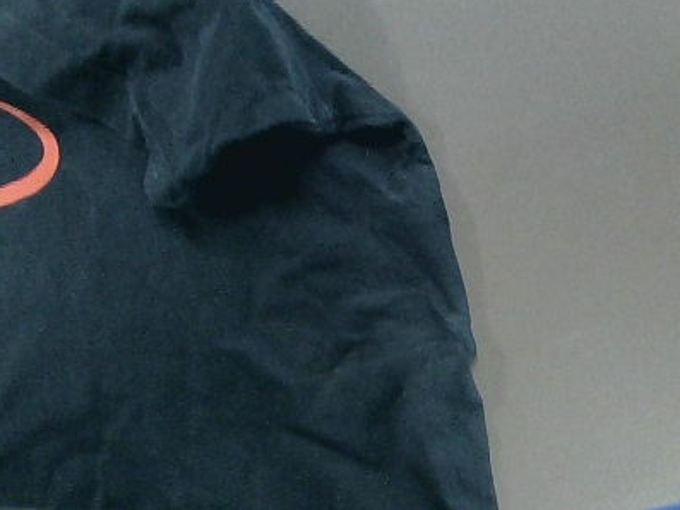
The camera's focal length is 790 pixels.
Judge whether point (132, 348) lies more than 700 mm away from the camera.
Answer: no
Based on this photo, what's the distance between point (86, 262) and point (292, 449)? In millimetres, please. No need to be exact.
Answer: The distance from point (86, 262) to point (292, 449) is 124 mm.
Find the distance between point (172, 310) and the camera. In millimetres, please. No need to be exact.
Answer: From where the picture was taken, point (172, 310) is about 351 mm away.
